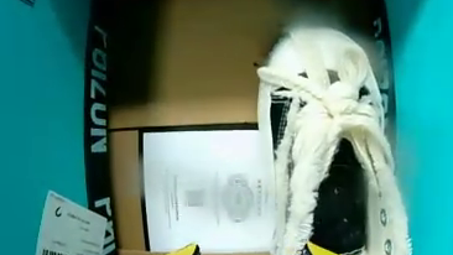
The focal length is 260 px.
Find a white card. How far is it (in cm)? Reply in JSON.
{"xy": [207, 178], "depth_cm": 22.0}
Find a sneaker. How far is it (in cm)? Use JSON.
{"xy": [308, 129], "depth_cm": 14.2}
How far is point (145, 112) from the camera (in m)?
0.216
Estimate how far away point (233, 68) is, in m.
0.215
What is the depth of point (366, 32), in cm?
20.8
